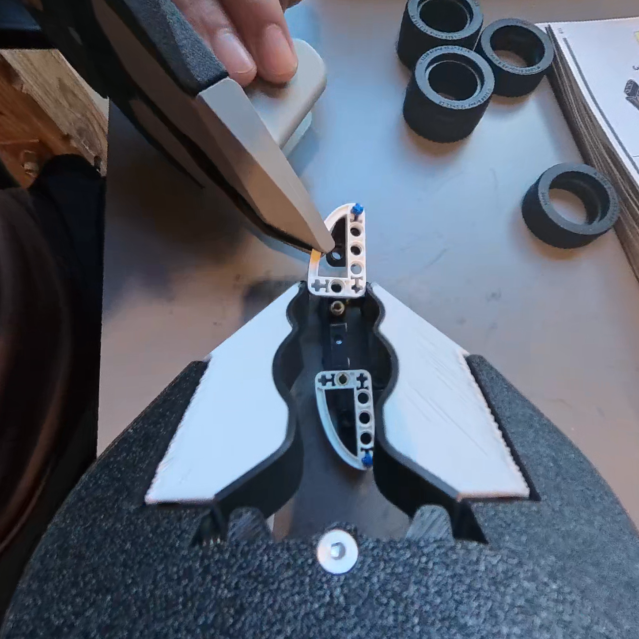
Is the black lego assembly at (336, 336) out past 0.2 meters from the camera?
No.
Where along the depth axis is the white curved panel at (345, 418), counting from the camera? Reply in plain English.
In this image, the depth of the white curved panel at (345, 418) is roughly 0.148 meters.
Compared with the surface at (325, 520), is the grey table at (421, 267) farther from the camera?
Yes.
